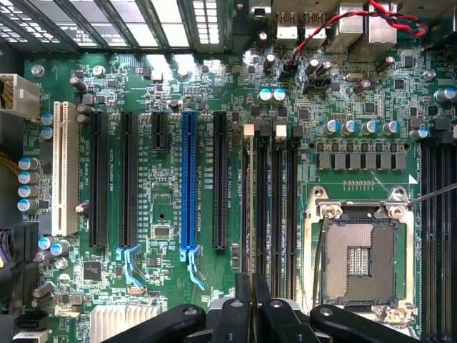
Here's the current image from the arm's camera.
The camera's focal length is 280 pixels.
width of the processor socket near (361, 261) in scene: 4.9 centimetres
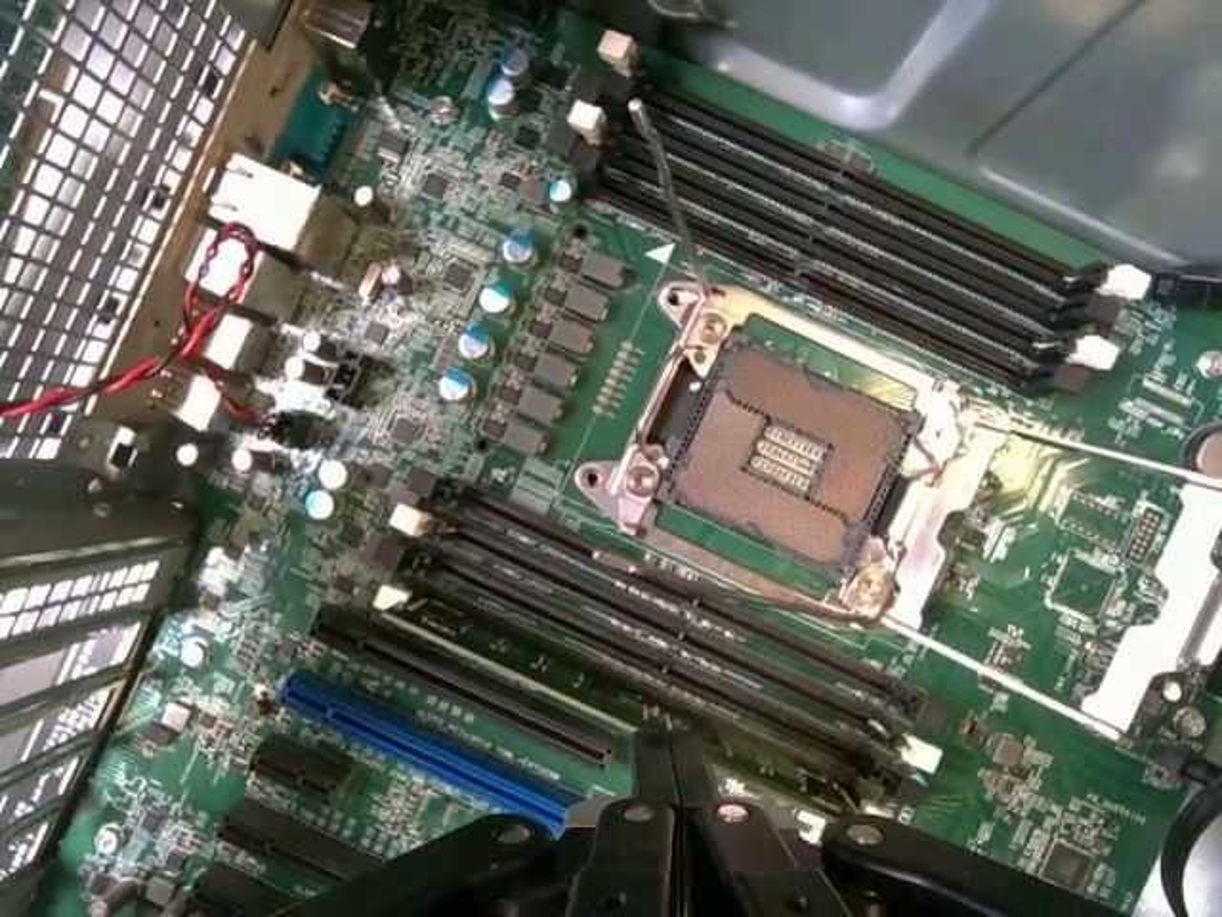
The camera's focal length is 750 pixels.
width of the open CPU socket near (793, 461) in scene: 8.6 centimetres
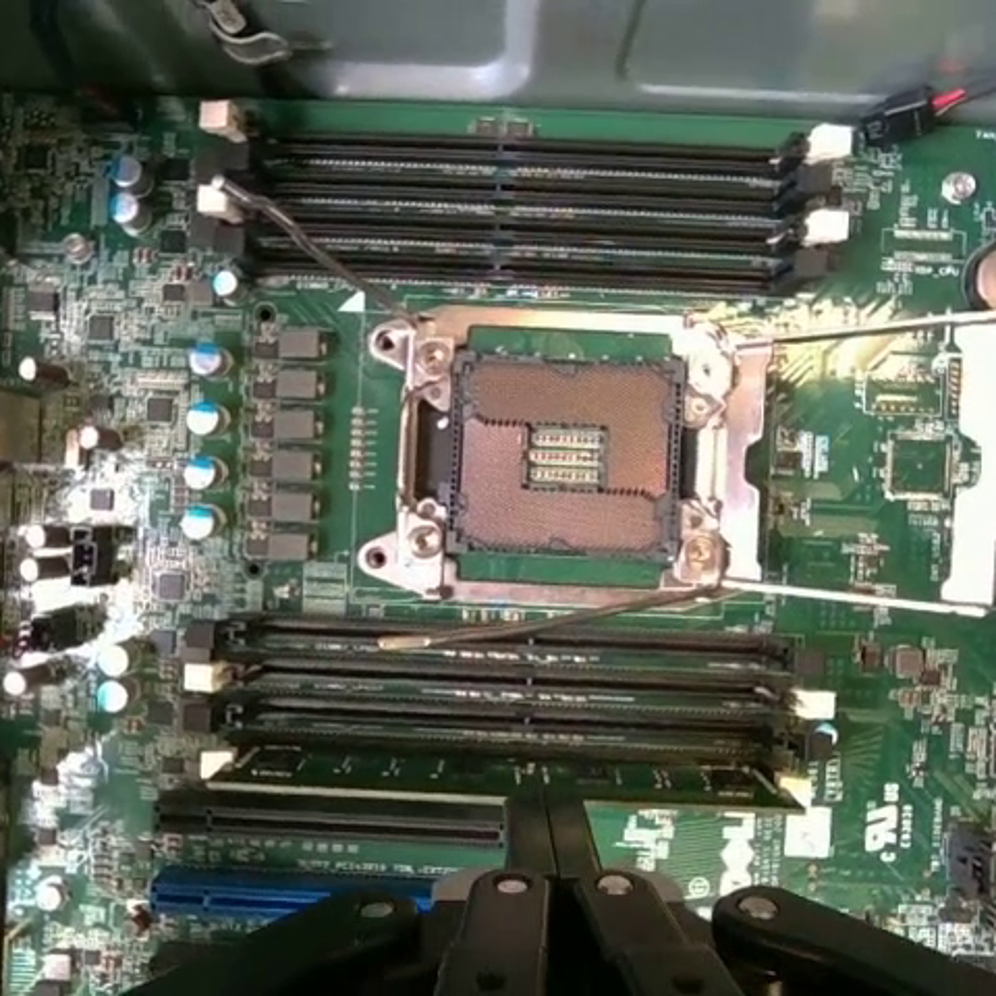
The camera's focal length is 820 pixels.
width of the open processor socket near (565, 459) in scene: 8.6 centimetres
